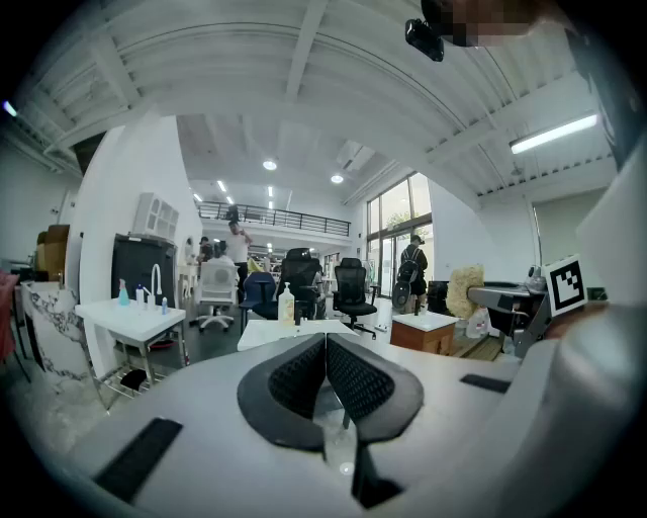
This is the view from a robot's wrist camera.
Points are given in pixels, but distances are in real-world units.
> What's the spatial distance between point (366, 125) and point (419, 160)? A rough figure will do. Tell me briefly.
3 feet
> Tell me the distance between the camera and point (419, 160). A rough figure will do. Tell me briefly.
Depth: 5 feet.
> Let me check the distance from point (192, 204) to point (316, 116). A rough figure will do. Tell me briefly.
About 13 feet.
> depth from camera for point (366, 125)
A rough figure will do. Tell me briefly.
Roughly 4 feet from the viewpoint.
